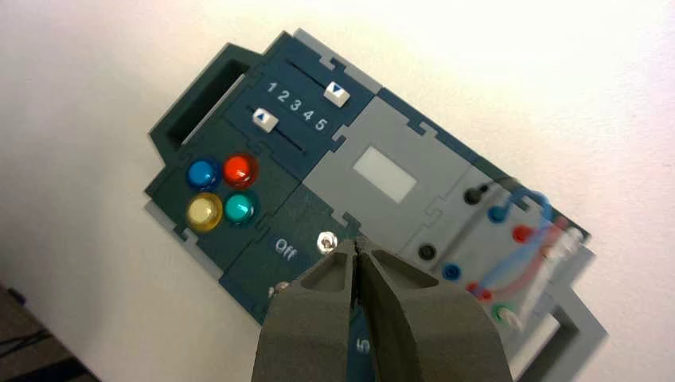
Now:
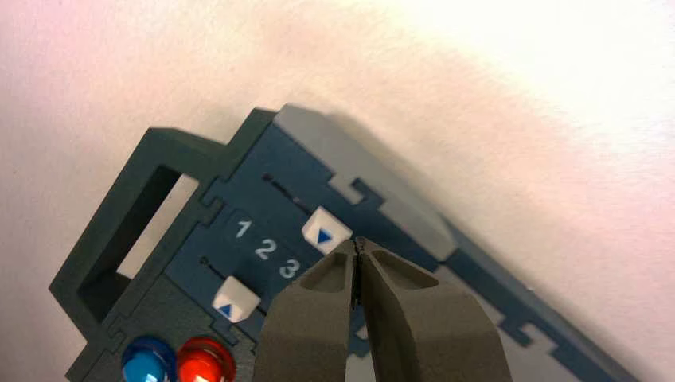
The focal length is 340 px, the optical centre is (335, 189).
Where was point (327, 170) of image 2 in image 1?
[318, 55]
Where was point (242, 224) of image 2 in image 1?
[271, 84]
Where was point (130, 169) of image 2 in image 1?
[213, 63]
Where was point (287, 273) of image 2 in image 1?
[294, 107]
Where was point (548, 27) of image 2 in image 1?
[438, 28]
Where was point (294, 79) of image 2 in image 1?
hidden
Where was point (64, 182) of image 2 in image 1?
[143, 122]
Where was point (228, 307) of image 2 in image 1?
[261, 115]
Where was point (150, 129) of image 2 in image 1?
[228, 43]
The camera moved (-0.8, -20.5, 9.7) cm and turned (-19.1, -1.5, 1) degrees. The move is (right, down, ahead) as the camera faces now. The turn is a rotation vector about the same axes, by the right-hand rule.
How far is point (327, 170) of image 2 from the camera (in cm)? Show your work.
Same point in image 1: (318, 55)
Lens distortion: small
With the camera's turn undone = (318, 55) rotated by (19.1, 1.5, -1) degrees = (320, -102)
Shift in y = -102 - 170 = -272 px
Pixels from centre = -102 - 189 = -291 px
Depth = (focal length × move down - pixels from centre × move ahead) / shift = (340 × (-20.5) - (-291) × 9.7) / (-272) = (-6970 - (-2822.7)) / (-272) = -4147.3 / (-272) = 15.2 cm
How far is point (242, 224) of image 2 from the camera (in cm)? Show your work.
Same point in image 1: (271, 84)
Lens distortion: small
With the camera's turn undone = (271, 84) rotated by (19.1, 1.5, -1) degrees = (266, -58)
Shift in y = -58 - 224 = -282 px
Pixels from centre = -58 - 189 = -247 px
Depth = (focal length × move down - pixels from centre × move ahead) / shift = (340 × (-20.5) - (-247) × 9.7) / (-282) = (-6970 - (-2395.9)) / (-282) = -4574.1 / (-282) = 16.2 cm
